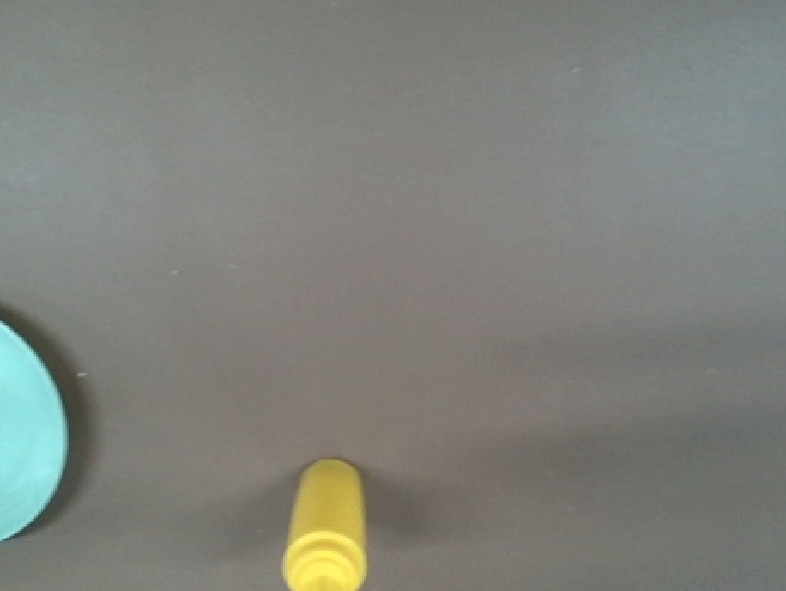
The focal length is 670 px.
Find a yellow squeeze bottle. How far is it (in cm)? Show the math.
Position in the image: (323, 557)
Endpoints: (284, 565), (363, 581)
Size in pixels = √((363 − 284)² + (581 − 565)²) = 81 px
Actual size ≈ 4.7 cm
Depth = focal length × actual size / size in pixels = 670 × 4.7 / 81 = 38.9 cm
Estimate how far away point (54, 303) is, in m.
0.487
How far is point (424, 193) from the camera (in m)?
0.474
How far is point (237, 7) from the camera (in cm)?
44.4
